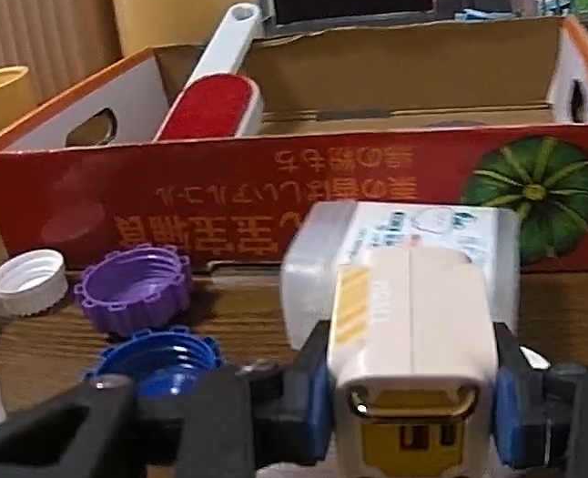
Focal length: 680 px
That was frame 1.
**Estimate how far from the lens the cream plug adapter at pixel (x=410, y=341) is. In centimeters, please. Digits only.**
11.8

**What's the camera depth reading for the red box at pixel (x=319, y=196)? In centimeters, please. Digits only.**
29.4

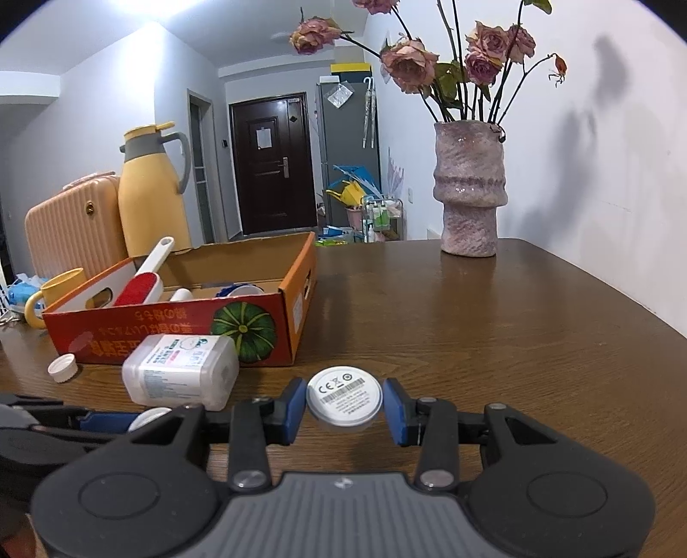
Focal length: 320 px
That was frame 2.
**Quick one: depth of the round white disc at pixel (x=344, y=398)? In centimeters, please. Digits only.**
14.0

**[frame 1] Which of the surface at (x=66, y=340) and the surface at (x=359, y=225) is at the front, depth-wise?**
surface at (x=359, y=225)

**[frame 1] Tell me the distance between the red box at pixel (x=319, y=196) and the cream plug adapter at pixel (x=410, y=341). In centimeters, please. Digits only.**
17.9

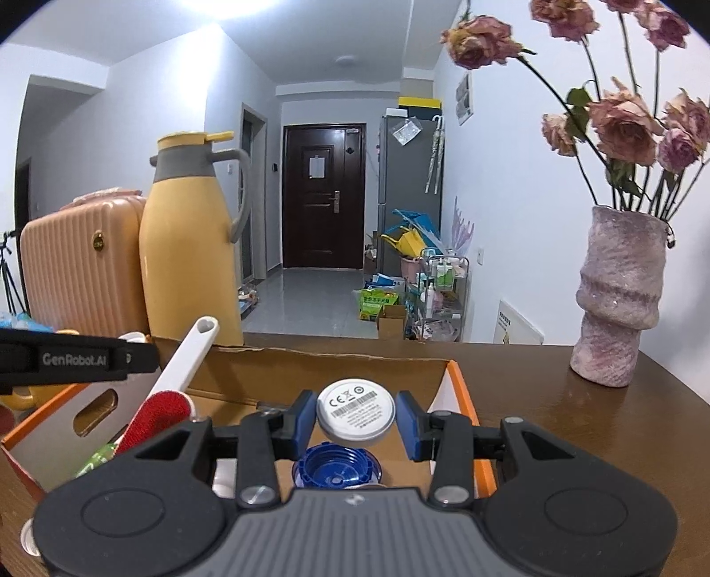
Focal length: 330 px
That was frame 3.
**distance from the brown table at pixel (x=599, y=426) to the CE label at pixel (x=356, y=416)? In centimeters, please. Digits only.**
32.3

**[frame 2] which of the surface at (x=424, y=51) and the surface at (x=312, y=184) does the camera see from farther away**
surface at (x=312, y=184)

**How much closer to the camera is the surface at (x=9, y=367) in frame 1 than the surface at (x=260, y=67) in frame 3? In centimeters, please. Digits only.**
269.9

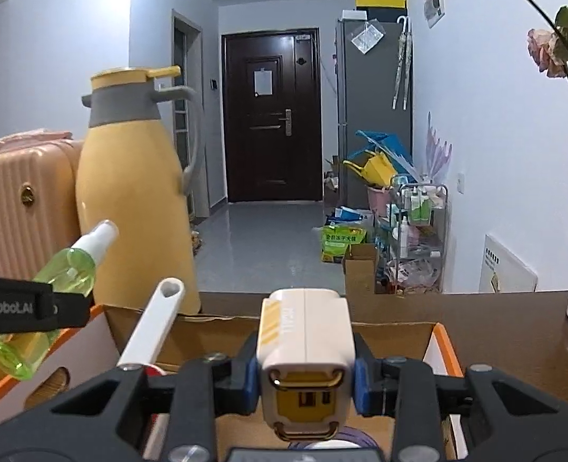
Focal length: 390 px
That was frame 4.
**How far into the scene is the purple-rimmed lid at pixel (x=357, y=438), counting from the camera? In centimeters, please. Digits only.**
25.8

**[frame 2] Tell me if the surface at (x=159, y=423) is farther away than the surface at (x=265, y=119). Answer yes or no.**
no

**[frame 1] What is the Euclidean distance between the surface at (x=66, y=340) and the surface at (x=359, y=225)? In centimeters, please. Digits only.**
14.8

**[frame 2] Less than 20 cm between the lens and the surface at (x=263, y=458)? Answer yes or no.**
yes

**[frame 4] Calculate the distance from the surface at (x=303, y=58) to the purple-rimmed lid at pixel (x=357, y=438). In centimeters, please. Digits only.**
463.5

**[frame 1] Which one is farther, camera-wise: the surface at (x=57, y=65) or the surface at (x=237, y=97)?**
surface at (x=57, y=65)

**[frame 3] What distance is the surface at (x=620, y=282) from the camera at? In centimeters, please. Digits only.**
31.5

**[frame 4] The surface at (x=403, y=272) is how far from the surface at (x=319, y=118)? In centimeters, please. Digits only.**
291.0

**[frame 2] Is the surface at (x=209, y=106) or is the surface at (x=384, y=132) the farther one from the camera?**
surface at (x=209, y=106)

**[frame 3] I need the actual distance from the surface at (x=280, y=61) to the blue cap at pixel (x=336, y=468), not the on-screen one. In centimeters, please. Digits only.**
419.8

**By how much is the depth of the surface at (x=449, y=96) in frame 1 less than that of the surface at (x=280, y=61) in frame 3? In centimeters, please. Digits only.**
241.3

